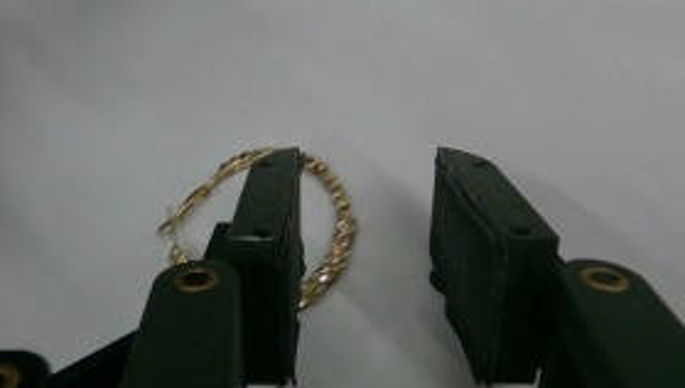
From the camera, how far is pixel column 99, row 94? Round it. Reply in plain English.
Measured from the camera, pixel column 99, row 94 is 0.16 meters away.

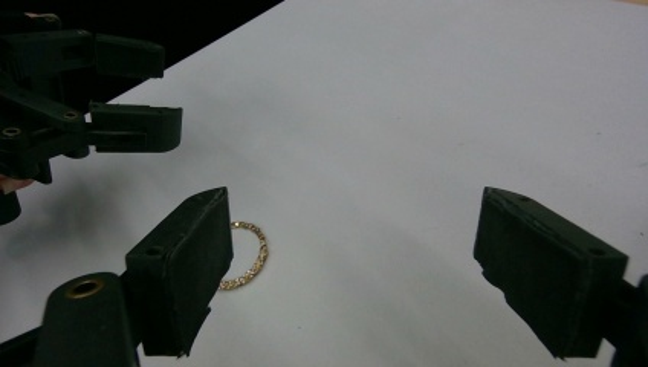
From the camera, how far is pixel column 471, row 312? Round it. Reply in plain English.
Measured from the camera, pixel column 471, row 312 is 0.16 meters away.

